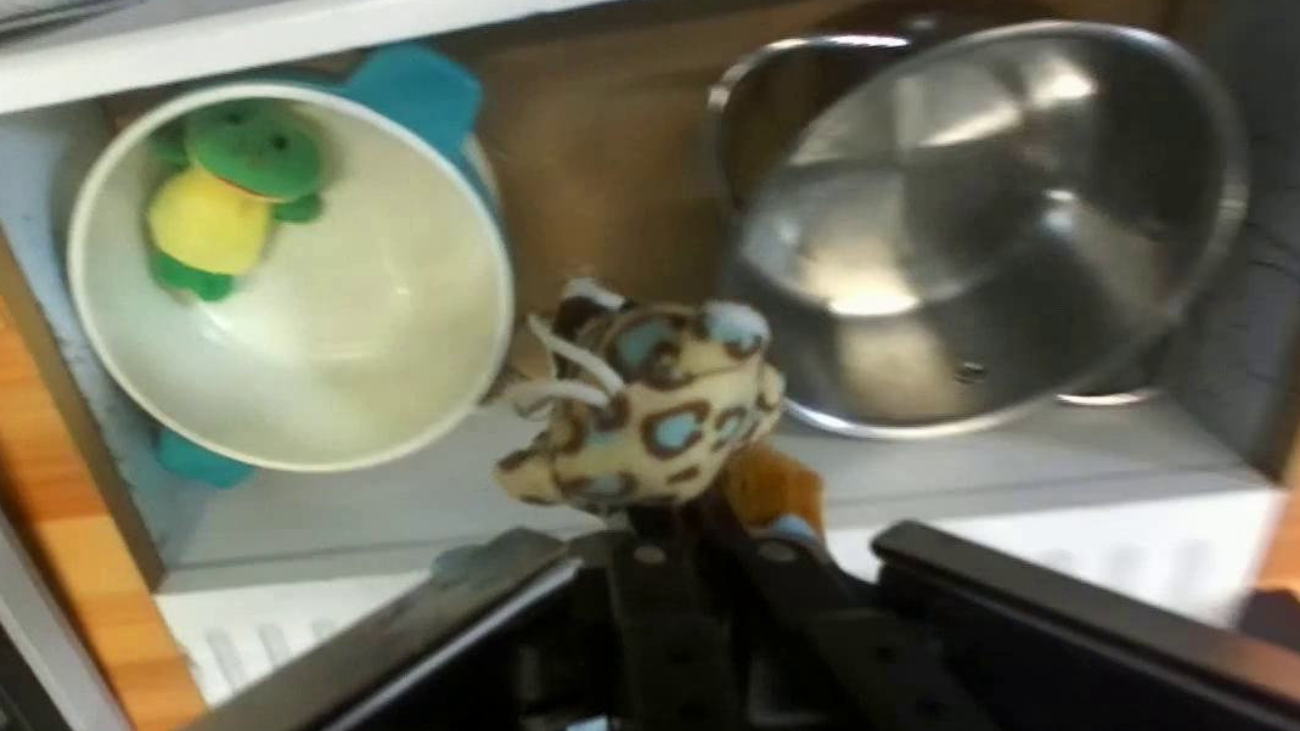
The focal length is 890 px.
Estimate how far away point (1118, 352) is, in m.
0.259
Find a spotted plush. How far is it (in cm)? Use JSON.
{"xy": [653, 423], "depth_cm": 15.0}
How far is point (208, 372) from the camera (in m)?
0.284
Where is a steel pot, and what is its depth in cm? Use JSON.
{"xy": [975, 228], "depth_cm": 28.4}
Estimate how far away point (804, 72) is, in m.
0.266
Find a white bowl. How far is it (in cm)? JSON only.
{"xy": [370, 301], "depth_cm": 28.6}
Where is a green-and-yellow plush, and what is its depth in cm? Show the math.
Position in the image: (215, 215)
Endpoints: (151, 200), (320, 200)
Apparent size = 320 - 151 = 169 px
Physical size ~ 4.9 cm
Distance from the camera = focal length * physical size / apparent size = 890 * 4.9 / 169 = 25.8 cm
